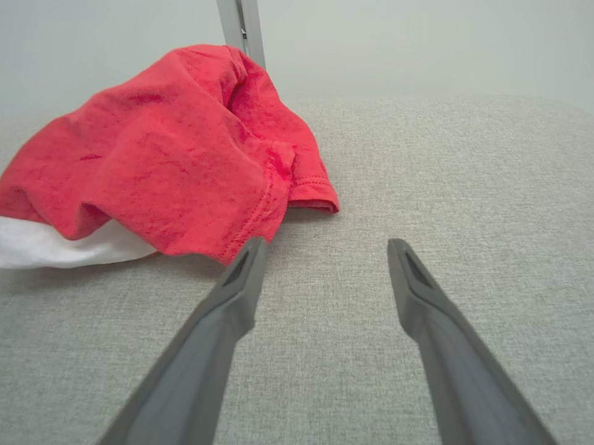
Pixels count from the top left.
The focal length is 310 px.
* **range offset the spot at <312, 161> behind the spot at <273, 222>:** 3.2 cm
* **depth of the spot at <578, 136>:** 29.7 cm
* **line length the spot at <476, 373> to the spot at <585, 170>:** 29.6 cm
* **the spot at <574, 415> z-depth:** 12.5 cm
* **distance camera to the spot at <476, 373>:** 6.0 cm
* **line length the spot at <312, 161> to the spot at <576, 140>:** 28.9 cm
